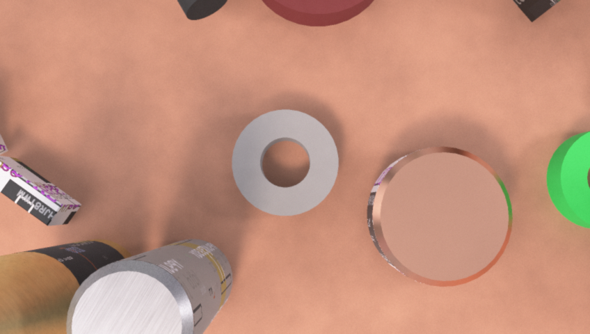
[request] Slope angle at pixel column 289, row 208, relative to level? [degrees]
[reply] 0
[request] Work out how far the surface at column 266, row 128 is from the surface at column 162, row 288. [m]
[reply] 0.146
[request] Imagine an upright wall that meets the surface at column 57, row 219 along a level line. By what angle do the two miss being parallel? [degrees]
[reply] 0
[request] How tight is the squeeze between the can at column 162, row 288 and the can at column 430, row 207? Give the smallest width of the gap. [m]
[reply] 0.094
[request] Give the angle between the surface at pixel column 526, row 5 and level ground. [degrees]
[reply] 90
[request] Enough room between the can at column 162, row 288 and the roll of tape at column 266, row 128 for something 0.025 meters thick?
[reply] yes
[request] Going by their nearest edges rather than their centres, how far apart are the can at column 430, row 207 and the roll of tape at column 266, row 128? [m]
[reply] 0.025
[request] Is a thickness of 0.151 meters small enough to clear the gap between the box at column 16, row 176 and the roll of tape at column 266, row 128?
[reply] no
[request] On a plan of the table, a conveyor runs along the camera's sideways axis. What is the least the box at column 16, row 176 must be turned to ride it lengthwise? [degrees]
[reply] 35
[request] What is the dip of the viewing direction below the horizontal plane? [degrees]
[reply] 86
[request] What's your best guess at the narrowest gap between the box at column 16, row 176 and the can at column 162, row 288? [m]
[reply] 0.064
